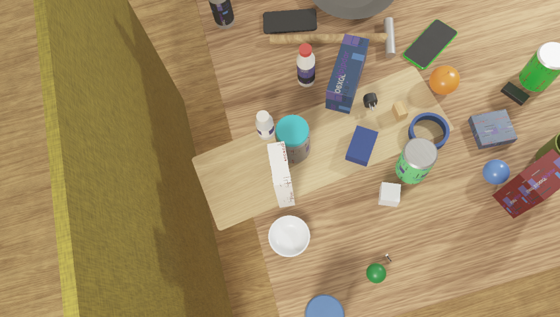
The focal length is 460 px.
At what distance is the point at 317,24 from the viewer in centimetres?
125.2

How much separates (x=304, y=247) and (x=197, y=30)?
1.578 meters

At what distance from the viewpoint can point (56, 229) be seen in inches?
25.02

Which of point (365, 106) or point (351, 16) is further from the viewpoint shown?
point (351, 16)

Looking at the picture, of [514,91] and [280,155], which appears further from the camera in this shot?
[514,91]

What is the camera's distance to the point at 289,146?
3.353 ft

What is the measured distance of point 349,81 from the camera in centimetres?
108.0

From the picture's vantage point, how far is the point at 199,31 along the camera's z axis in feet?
7.452

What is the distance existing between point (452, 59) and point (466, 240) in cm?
46.8

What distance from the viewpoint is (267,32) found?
4.088 ft

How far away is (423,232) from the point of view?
1.030 meters

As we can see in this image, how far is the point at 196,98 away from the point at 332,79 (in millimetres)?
1173

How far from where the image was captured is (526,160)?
1073mm

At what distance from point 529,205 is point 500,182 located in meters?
0.096

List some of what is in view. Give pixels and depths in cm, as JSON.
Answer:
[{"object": "charger", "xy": [370, 100], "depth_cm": 111.6}, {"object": "box", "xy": [492, 129], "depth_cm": 108.1}, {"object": "jar", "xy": [294, 137], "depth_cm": 101.2}]

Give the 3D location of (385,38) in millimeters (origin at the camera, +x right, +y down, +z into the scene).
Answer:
(274, -312, 1195)

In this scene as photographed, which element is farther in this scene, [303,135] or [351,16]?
[351,16]

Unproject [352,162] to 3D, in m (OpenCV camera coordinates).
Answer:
(0.175, 0.009, 1.101)
